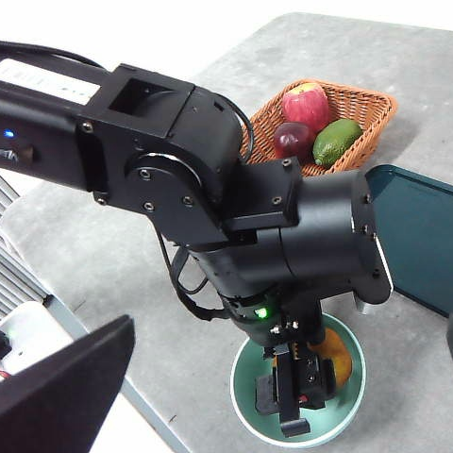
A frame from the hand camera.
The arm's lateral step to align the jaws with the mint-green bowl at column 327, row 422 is 1.2 inches to the right.
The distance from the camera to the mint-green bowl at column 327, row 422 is 14.5 inches.
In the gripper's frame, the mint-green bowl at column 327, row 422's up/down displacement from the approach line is 8.6 inches down.
